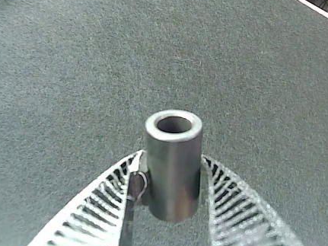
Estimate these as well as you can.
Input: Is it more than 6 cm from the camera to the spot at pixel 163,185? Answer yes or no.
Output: yes
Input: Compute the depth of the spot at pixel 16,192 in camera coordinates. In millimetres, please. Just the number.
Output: 194
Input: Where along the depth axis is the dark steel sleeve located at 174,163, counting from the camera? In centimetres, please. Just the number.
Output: 10.5
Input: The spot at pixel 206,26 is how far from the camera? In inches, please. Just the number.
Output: 12.3
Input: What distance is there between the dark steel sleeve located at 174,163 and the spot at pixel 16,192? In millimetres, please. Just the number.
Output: 123
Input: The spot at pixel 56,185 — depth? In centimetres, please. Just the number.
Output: 20.1
